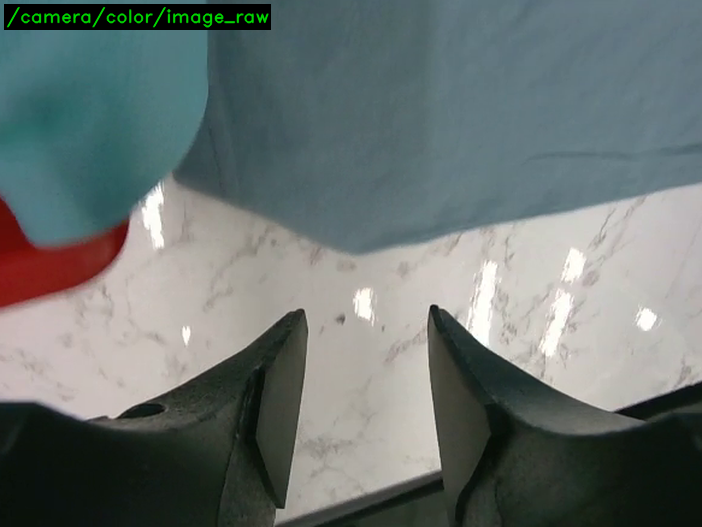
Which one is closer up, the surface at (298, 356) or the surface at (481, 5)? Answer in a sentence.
Between the surface at (298, 356) and the surface at (481, 5), the one closer to the camera is the surface at (298, 356).
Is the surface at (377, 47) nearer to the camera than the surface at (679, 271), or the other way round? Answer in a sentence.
Comparing how far the surface at (679, 271) and the surface at (377, 47) are from the camera, the nearer is the surface at (377, 47).
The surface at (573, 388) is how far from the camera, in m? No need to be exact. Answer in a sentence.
From the viewpoint of this photo, the surface at (573, 388) is 0.36 meters away.
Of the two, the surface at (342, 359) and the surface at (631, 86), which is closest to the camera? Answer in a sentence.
Between the surface at (342, 359) and the surface at (631, 86), the one that comes first in depth is the surface at (631, 86).
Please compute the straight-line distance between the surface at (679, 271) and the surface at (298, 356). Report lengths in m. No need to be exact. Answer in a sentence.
distance from the surface at (679, 271) to the surface at (298, 356) is roughly 0.30 meters
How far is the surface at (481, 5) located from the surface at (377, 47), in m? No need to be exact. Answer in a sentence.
The straight-line distance between the surface at (481, 5) and the surface at (377, 47) is 0.04 meters.
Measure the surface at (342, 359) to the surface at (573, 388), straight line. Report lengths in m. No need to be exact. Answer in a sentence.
Between the surface at (342, 359) and the surface at (573, 388), the distance is 0.21 meters.
